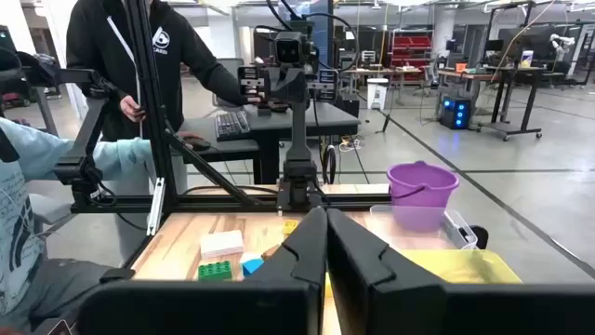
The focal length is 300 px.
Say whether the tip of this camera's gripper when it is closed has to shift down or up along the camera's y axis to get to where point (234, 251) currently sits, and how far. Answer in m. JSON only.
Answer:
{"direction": "down", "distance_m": 0.167}

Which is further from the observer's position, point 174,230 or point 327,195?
point 327,195

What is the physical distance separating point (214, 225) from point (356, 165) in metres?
2.727

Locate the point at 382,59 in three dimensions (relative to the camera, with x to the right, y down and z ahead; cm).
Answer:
(146.0, -188.4, 522.1)

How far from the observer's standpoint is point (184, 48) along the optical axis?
1090 mm

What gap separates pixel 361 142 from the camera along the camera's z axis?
4112 millimetres

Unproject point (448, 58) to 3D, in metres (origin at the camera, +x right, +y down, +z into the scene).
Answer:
(2.564, -1.874, 5.130)

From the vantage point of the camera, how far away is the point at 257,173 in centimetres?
128.4

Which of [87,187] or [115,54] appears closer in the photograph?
[87,187]

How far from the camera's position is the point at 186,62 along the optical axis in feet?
3.673

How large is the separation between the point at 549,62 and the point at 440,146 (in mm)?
1839

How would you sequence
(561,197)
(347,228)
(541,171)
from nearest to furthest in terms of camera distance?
(347,228), (561,197), (541,171)

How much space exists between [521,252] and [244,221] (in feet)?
6.921

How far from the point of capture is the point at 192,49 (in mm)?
1102

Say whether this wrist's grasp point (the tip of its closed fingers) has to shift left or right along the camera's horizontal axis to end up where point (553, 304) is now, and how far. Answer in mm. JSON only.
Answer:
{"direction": "right", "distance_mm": 20}

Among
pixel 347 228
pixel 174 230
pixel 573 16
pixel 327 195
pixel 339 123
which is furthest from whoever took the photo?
pixel 573 16

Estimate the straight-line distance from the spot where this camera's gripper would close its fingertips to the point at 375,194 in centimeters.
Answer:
81.5

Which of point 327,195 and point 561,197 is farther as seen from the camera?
point 561,197

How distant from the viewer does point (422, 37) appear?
5.166m

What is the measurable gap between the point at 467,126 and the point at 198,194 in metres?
4.966

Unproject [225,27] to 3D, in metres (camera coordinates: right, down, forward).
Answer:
(-1.105, -2.139, 4.587)

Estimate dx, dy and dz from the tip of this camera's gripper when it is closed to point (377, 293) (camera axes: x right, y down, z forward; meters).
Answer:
(0.005, 0.005, -0.052)

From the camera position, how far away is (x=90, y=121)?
0.775 meters

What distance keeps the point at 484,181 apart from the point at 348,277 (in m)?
3.501

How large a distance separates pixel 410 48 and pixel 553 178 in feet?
10.210

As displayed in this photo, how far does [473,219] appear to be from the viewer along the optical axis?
2.423m

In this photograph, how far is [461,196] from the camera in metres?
2.774
